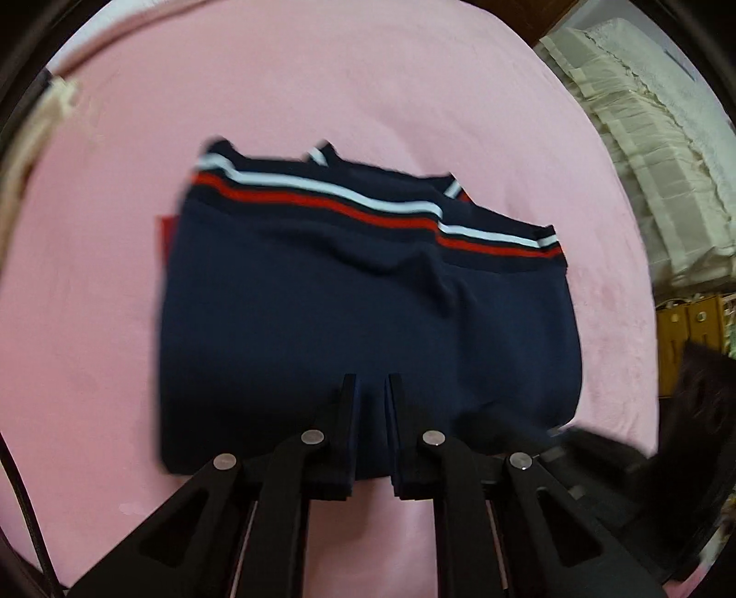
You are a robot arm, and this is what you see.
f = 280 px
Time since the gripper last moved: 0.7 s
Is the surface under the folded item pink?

Yes, it is pink.

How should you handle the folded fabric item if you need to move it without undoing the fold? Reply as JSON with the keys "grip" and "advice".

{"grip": "gentle pinch through all the folded layers", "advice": "Lift slowly and keep it level so the layers stay together."}

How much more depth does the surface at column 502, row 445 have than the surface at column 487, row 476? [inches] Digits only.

2.0

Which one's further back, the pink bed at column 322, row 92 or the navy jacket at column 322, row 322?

pink bed

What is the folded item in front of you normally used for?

Wearing as clothing

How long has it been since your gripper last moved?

0.7 s

